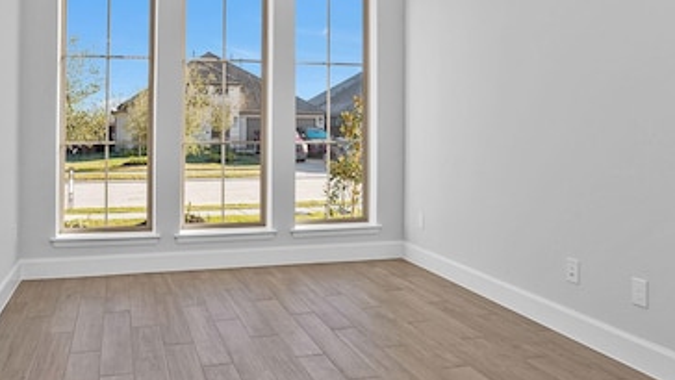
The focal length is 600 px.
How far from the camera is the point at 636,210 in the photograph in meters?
2.78

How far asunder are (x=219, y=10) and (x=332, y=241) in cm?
194

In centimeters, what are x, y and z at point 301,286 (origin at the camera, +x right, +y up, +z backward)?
(-24, -61, -390)

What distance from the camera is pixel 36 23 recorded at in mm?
3737

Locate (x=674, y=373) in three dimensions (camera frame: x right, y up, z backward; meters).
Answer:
(1.34, -0.73, -2.63)

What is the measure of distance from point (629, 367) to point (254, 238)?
2493 mm

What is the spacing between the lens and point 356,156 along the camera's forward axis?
4791 millimetres

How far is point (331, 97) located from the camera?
183 inches

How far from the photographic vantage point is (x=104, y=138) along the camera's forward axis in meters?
4.09

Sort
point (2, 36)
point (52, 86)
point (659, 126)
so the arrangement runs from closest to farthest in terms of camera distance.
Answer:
point (659, 126) → point (2, 36) → point (52, 86)

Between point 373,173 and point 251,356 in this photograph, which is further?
point 373,173

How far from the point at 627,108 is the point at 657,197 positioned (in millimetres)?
412

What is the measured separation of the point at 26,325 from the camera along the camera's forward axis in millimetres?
3006

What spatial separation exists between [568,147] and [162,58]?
266cm

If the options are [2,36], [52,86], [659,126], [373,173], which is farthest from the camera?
[373,173]

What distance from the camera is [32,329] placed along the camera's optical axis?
2959 mm

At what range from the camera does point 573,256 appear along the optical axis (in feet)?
10.3

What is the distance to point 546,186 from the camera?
331cm

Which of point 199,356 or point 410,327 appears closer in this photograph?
point 199,356

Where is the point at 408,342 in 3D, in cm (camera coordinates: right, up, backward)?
(33, -72, -301)

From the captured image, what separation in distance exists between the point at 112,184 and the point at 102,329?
1.41 m

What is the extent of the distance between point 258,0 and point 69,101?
1.56m

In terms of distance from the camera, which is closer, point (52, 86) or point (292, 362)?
point (292, 362)
